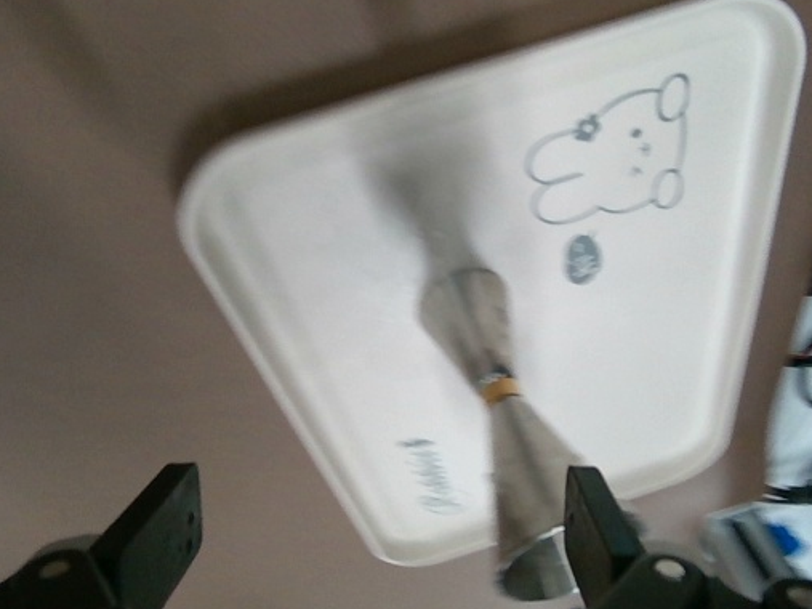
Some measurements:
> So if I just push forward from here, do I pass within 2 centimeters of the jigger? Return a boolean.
False
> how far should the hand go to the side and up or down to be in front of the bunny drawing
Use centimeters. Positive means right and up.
[8.2, 9.3]
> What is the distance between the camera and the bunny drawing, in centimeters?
23.8
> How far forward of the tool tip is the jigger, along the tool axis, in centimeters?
4.7
